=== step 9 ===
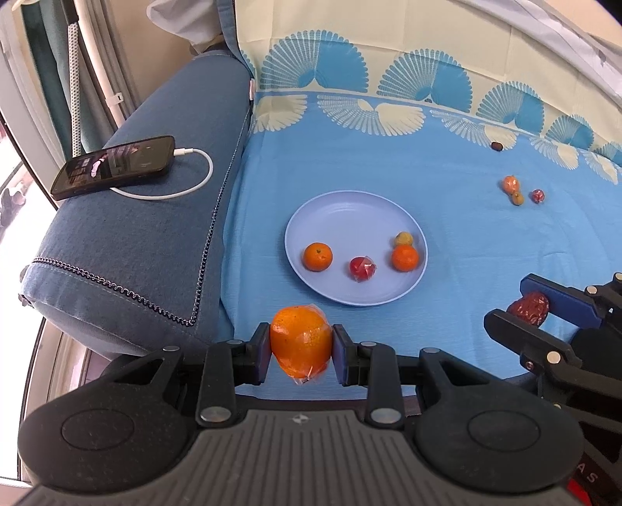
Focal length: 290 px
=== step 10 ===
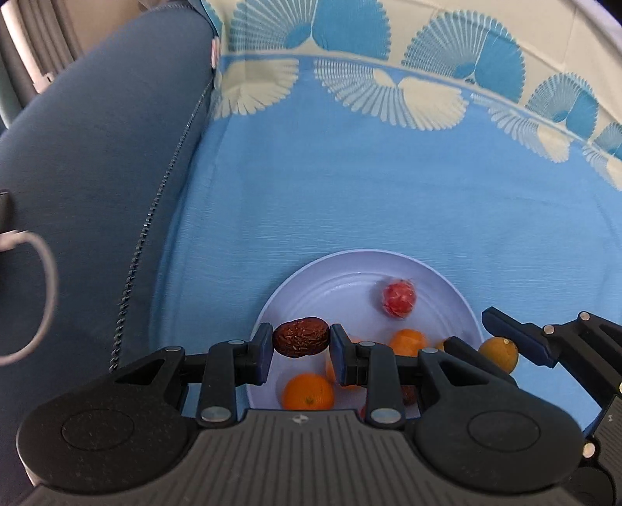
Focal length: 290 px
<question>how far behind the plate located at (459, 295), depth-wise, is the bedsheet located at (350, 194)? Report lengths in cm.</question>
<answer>Approx. 8.1 cm.</answer>
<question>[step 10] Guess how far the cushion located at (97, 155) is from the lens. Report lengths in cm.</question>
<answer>Approx. 17.2 cm.</answer>
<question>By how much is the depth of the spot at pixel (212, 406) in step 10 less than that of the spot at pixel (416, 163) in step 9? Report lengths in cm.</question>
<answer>47.1 cm.</answer>
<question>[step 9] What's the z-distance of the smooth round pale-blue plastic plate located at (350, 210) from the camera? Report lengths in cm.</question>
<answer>Approx. 44.3 cm.</answer>
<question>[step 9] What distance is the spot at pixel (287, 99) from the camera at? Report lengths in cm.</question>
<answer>Approx. 63.5 cm.</answer>
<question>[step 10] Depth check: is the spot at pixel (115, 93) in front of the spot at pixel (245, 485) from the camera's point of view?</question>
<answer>No.</answer>
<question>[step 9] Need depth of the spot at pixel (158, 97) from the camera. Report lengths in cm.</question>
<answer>Approx. 40.7 cm.</answer>
